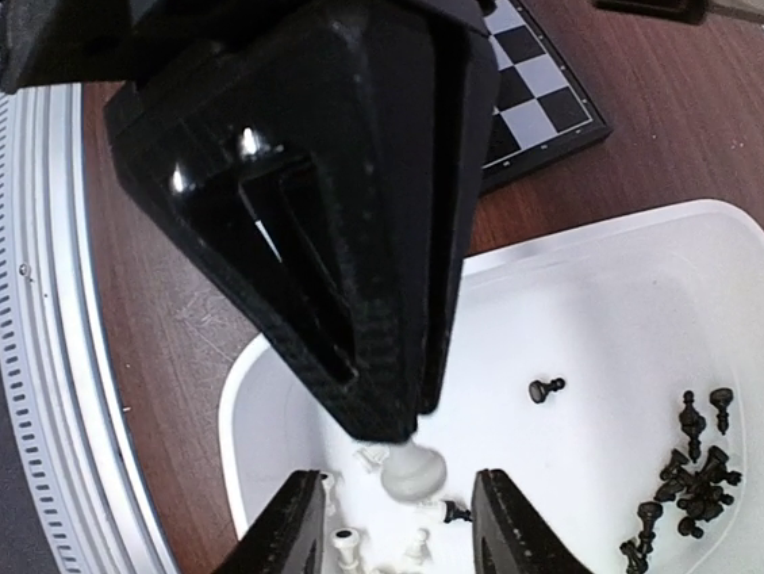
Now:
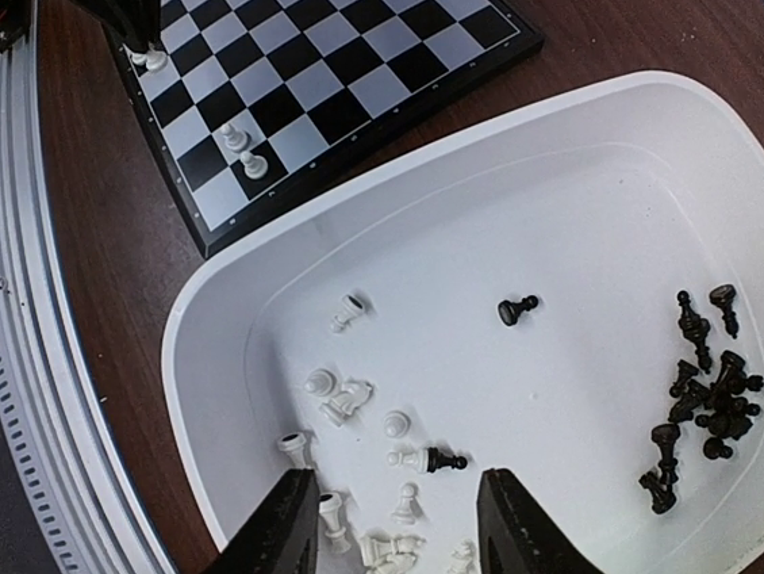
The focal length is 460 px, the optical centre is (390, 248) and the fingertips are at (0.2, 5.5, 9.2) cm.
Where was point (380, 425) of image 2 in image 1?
[405, 476]
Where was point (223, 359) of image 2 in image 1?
[271, 403]
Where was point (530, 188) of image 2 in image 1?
[576, 279]
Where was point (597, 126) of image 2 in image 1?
[649, 237]
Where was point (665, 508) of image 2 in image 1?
[638, 573]
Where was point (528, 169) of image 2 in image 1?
[579, 265]
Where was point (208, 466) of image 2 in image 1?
[250, 497]
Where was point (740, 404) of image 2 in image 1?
[717, 493]
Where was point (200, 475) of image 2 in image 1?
[243, 506]
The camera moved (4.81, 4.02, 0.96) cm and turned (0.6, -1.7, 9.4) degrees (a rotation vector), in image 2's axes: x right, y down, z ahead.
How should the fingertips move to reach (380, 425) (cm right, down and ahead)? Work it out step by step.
In image 1: (405, 476)
Lens distortion: too large to triangulate
Depth by eye ≈ 26.1 cm
Right of the camera ≈ -0.6 cm
Down from the camera ≈ 10.6 cm
From the fingertips = (right, down, depth) − fingertips = (-0.6, 10.6, 26.1) − (0.2, 5.5, 9.2) = (-0.8, 5.1, 16.9) cm
Between the fingers? no
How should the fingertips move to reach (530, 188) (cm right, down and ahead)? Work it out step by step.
In image 1: (576, 279)
Lens distortion: too large to triangulate
Depth by eye ≈ 27.8 cm
Right of the camera ≈ 8.8 cm
Down from the camera ≈ -3.7 cm
From the fingertips = (right, down, depth) − fingertips = (8.8, -3.7, 27.8) − (0.2, 5.5, 9.2) = (8.6, -9.2, 18.6) cm
Between the fingers? no
